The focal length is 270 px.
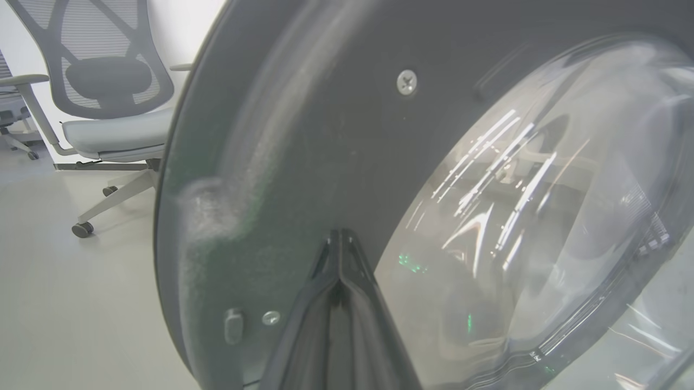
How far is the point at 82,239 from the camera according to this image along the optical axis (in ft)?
2.73
